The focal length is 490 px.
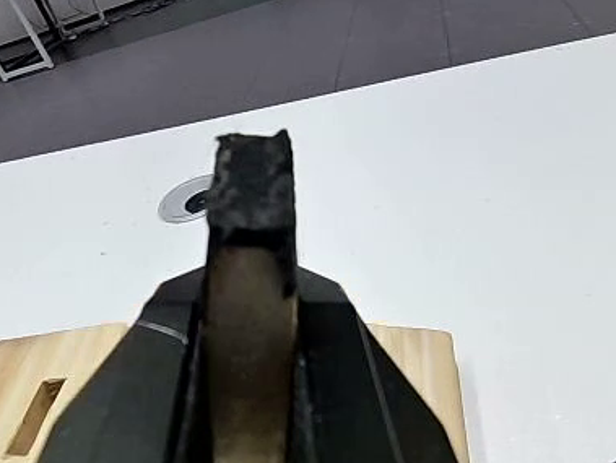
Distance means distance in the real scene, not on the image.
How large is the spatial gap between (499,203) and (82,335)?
0.717 ft

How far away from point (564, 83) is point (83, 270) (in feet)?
1.109

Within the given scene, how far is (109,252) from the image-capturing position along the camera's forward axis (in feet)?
1.070

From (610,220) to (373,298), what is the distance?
0.111 metres

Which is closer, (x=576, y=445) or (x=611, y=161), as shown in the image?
(x=576, y=445)

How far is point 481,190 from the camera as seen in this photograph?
277mm

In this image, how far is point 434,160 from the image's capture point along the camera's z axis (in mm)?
312

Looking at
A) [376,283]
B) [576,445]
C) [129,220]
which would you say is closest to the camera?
[576,445]

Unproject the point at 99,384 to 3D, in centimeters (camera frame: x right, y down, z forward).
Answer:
(-2.7, 2.0, 6.0)

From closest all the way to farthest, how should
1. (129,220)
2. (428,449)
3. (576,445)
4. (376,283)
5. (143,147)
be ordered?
1. (428,449)
2. (576,445)
3. (376,283)
4. (129,220)
5. (143,147)

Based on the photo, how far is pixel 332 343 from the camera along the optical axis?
7.0 cm

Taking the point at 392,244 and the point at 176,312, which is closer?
the point at 176,312

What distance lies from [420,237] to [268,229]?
20.6cm

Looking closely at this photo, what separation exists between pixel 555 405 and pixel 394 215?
0.128 metres

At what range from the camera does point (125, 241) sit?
33.4 cm

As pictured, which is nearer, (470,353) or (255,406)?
(255,406)

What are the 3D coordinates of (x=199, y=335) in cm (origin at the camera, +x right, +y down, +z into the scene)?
(-1.6, 1.5, 6.9)

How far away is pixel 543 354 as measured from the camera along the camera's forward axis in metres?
0.193

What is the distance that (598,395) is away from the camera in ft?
0.580

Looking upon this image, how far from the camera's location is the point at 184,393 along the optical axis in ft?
0.199

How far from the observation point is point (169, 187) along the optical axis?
0.376m

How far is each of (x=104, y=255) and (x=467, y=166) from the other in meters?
0.239

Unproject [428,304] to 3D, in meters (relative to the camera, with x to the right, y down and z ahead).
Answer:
(0.052, 0.032, 0.224)
